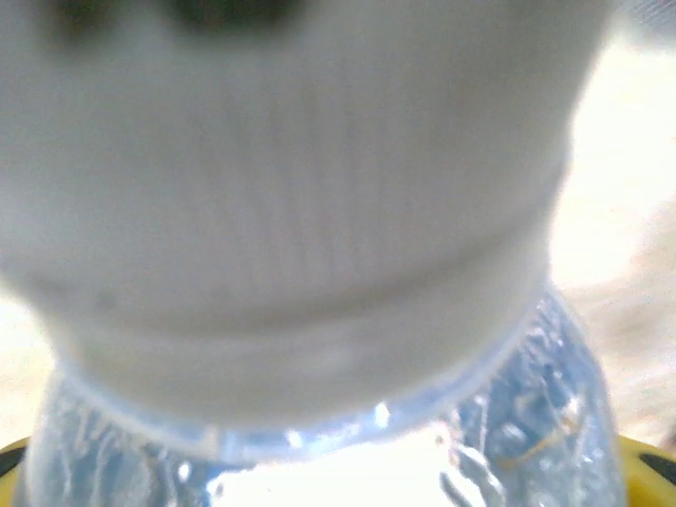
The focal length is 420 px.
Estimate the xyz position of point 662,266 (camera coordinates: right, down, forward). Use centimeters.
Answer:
(29.3, 0.9, 36.2)

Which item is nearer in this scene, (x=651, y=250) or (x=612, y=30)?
(x=612, y=30)

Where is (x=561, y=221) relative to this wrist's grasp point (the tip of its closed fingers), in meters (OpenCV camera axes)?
(0.157, -0.059, 0.189)

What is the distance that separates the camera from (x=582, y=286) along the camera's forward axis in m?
0.324

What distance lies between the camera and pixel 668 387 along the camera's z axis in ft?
1.559

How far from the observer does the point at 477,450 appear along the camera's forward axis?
65 mm

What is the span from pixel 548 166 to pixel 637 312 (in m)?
0.211

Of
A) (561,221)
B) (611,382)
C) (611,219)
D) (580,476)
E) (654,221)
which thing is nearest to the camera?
(580,476)

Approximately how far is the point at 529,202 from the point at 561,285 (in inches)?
3.19

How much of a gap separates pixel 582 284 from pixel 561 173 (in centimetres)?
10.5

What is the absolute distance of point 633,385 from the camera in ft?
1.429

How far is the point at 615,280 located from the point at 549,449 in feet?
1.095

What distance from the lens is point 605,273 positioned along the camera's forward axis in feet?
1.080

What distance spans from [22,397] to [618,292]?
41.7 centimetres

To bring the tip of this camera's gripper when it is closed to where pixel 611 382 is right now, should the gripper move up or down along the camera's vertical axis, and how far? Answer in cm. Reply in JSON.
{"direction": "down", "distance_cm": 9.2}

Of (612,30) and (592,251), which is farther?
(592,251)

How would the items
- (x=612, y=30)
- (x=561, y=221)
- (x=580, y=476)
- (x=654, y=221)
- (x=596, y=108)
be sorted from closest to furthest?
1. (x=580, y=476)
2. (x=612, y=30)
3. (x=596, y=108)
4. (x=561, y=221)
5. (x=654, y=221)

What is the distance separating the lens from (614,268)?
0.332m

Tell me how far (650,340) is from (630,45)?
11.86 inches

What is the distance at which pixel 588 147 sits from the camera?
265 millimetres

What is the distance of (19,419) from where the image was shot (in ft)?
0.604

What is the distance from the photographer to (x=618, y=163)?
0.928 ft

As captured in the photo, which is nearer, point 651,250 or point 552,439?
point 552,439

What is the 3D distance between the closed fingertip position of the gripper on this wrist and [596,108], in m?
0.261

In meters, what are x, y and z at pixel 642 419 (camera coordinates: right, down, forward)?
(0.368, 0.192, 0.484)

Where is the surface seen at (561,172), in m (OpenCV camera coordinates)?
(0.149, -0.055, 0.266)

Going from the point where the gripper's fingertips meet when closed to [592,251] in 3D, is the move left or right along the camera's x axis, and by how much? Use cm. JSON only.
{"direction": "right", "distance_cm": 19.6}
